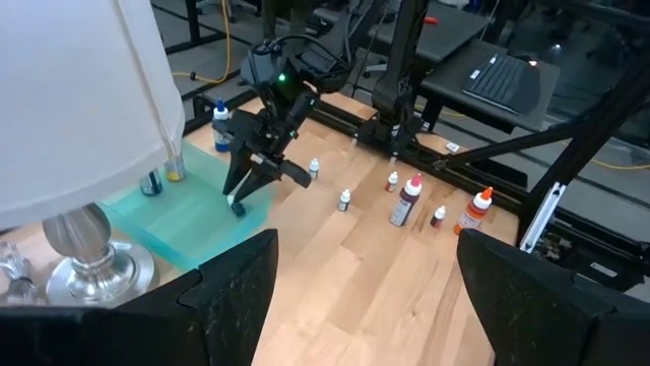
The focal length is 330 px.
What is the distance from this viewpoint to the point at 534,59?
1.226m

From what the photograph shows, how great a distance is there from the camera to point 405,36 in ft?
2.036

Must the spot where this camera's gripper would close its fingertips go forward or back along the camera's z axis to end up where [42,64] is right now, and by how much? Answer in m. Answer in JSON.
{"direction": "forward", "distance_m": 0.071}

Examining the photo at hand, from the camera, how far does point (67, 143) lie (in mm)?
206

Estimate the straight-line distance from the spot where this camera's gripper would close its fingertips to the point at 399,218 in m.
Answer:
0.531

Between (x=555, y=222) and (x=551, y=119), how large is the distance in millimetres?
2787

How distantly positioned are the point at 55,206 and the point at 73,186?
0.057 ft

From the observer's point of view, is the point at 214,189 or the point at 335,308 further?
the point at 214,189

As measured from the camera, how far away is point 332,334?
46.8cm

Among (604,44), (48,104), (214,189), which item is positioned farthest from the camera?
(604,44)

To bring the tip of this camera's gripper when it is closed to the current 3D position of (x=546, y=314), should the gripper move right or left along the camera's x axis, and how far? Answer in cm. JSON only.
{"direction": "right", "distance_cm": 3.4}

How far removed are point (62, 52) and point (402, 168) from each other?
0.676 metres

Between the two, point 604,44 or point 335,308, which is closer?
point 335,308

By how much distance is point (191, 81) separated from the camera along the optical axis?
8.375 ft

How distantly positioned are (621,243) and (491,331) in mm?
817

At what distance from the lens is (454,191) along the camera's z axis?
74.0cm

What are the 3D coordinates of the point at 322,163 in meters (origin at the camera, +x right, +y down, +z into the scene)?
(-0.013, -0.053, 0.743)

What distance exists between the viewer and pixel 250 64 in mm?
459

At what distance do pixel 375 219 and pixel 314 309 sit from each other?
8.86 inches

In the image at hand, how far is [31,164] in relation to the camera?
19.7 centimetres

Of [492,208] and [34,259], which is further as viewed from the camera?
[492,208]

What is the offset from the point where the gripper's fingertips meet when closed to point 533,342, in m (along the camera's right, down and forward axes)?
(0.033, 0.013, -0.042)

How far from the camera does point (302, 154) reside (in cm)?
75.6

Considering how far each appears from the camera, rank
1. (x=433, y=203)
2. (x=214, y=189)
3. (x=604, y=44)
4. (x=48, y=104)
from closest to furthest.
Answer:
1. (x=48, y=104)
2. (x=214, y=189)
3. (x=433, y=203)
4. (x=604, y=44)

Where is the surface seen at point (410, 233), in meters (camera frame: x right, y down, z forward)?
(0.159, 0.090, 0.631)

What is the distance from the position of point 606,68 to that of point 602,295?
3970mm

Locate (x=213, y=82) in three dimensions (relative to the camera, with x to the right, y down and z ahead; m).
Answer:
(-0.893, -0.810, 2.563)
